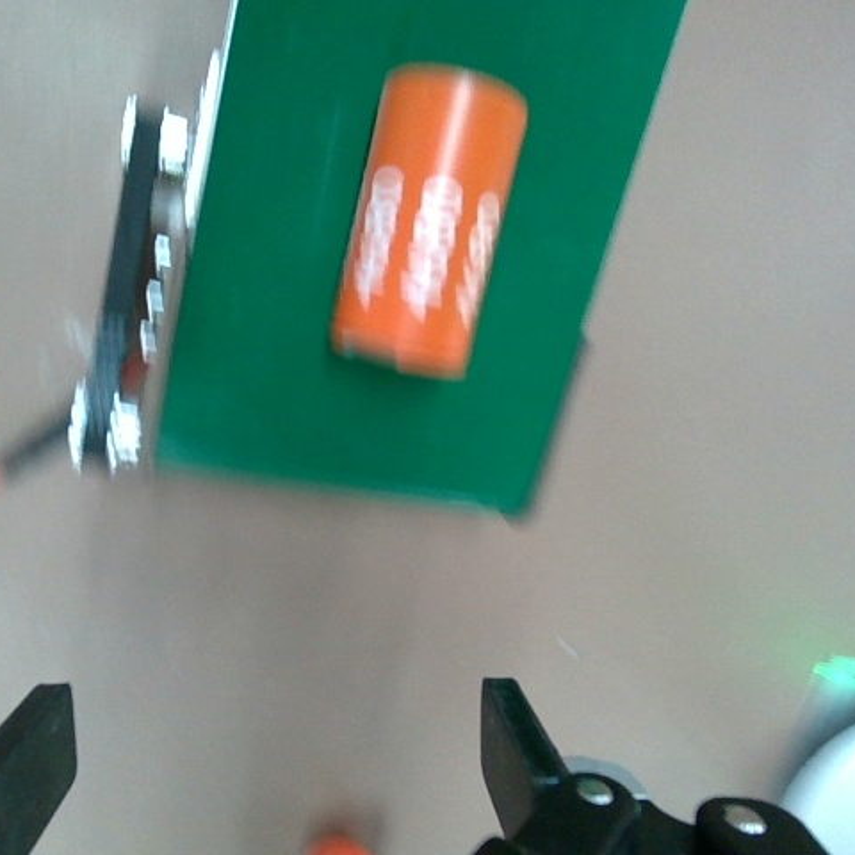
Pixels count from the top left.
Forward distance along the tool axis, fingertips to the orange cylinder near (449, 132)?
5.1 cm ahead.
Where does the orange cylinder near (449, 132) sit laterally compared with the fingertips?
For the orange cylinder near (449, 132): 4.6 cm to the right.
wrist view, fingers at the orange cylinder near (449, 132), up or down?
Move the hand up.
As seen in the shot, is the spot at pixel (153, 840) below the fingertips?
Yes.
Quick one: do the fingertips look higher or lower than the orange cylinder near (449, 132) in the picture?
In the picture, the fingertips appear lower than the orange cylinder near (449, 132).
